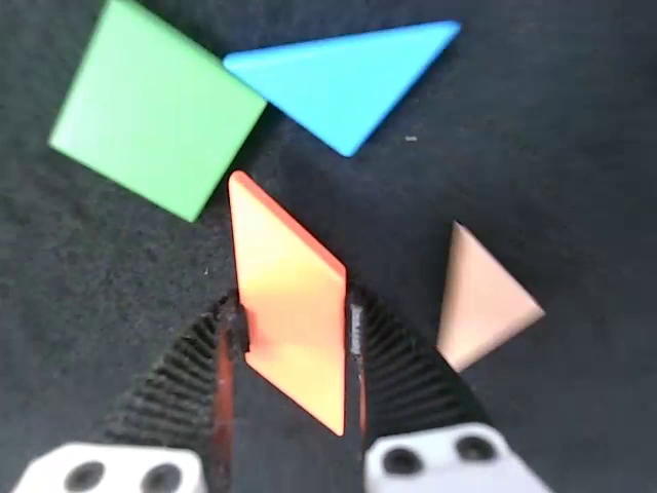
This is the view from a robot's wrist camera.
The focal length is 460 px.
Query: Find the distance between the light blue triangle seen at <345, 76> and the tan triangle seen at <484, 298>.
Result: Somewhere around 0.075 metres.
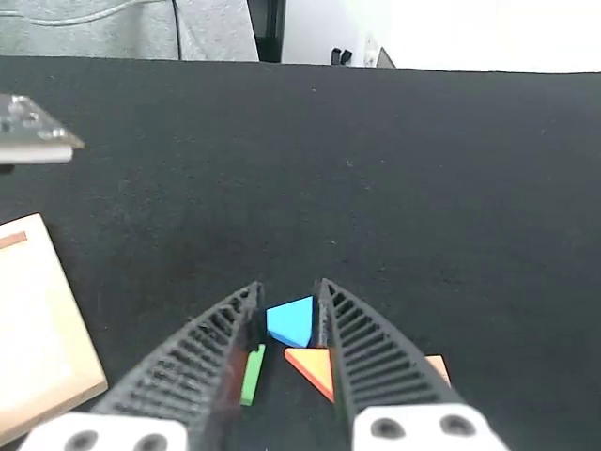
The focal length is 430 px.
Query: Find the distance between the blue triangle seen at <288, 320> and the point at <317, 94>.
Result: Somewhere around 0.238 metres.
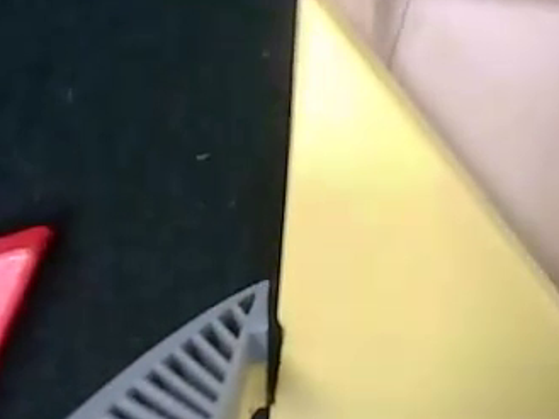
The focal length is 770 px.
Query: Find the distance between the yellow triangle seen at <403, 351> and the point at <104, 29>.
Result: Somewhere around 0.061 metres.
